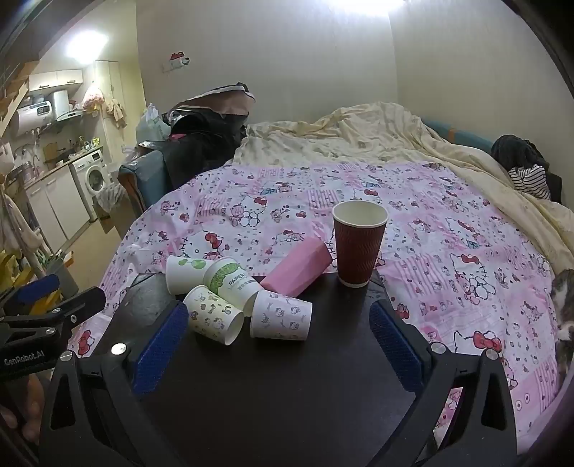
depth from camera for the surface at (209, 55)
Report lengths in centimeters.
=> It's about 117.8 centimeters away.
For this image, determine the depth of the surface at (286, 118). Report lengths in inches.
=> Roughly 58.7 inches.
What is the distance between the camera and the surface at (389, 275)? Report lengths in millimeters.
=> Maybe 366 millimeters.
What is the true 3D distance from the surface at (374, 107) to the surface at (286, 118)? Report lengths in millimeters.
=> 669 millimeters
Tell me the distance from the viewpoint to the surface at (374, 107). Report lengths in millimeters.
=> 1269 millimeters, roughly.
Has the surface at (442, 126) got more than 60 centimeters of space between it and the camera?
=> Yes.
